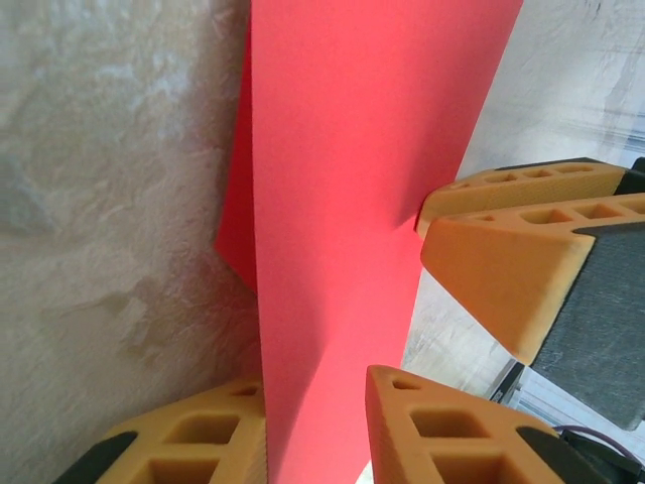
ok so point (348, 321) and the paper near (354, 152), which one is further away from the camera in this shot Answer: That would be point (348, 321).
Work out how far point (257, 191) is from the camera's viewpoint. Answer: I'd say 7.0cm.
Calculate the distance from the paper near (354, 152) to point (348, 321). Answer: It comes to 5.0cm.
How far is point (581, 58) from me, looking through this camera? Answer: It's roughly 20.6cm from the lens.
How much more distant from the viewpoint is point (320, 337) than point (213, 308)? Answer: Point (320, 337) sits 2.3cm further back.
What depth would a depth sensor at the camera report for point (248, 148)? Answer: It's about 6.7cm away.
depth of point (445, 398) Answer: Estimated at 7.3cm.
